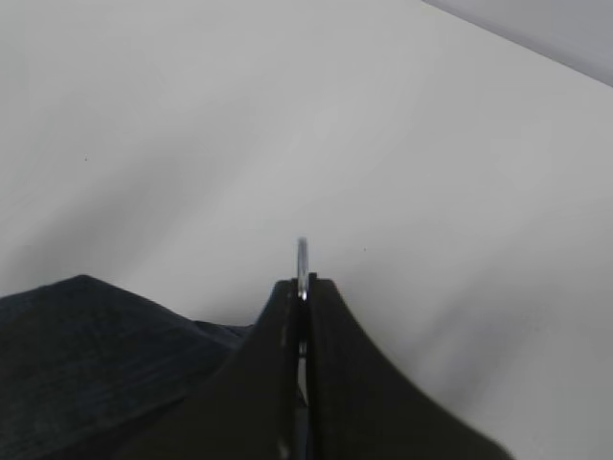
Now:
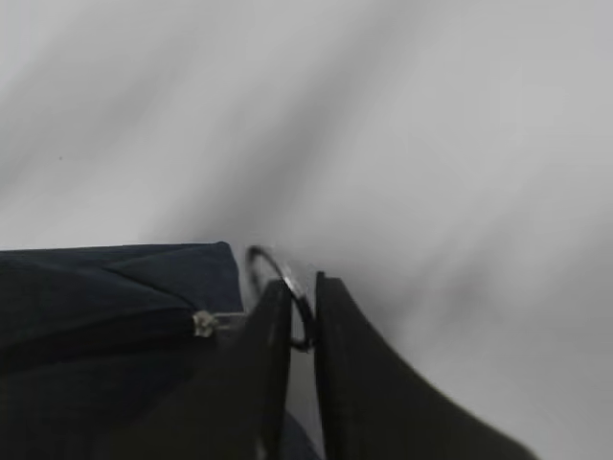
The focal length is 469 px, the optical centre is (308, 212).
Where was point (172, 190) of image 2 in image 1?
[208, 216]
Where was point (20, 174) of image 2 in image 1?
[50, 175]
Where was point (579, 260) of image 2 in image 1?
[562, 333]
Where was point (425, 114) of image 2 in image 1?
[445, 189]
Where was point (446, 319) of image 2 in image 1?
[451, 367]
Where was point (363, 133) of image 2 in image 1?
[390, 196]
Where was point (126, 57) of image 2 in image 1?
[169, 81]
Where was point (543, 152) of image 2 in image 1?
[540, 240]
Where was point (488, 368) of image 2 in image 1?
[483, 412]
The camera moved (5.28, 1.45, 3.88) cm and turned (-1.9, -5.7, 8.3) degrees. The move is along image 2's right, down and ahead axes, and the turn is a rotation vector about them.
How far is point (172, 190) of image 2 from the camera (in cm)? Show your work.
In image 1: (208, 216)
Lens distortion: small
With the camera's turn undone = (208, 216) rotated by (1.9, 5.7, -8.3) degrees = (256, 211)
Disparity in x = 256 - 172 = 84 px
Pixels from centre = 256 - 308 = -52 px
Depth = (focal length · move right - pixels from centre · move ahead) / disparity = (469 · 5.28 - (-52) · 3.88) / 84 = (2476.32 - (-201.76)) / 84 = 2678.08 / 84 = 31.9 cm
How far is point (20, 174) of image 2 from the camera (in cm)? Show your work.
In image 1: (50, 175)
Lens distortion: small
With the camera's turn undone = (50, 175) rotated by (1.9, 5.7, -8.3) degrees = (104, 194)
Disparity in x = 104 - 20 = 84 px
Pixels from centre = 104 - 308 = -204 px
Depth = (focal length · move right - pixels from centre · move ahead) / disparity = (469 · 5.28 - (-204) · 3.88) / 84 = (2476.32 - (-791.52)) / 84 = 3267.84 / 84 = 38.9 cm
